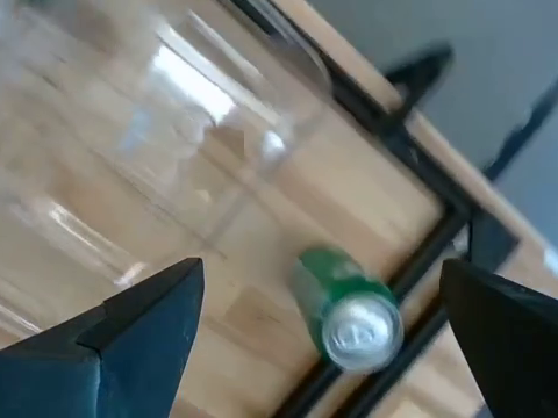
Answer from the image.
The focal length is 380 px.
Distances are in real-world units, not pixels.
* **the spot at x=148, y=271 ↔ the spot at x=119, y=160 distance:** 10.1 cm.
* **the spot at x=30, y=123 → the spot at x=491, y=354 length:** 35.3 cm.
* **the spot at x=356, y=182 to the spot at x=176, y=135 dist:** 16.8 cm.
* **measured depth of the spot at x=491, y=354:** 8.2 cm.
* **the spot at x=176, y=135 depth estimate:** 32.6 cm.
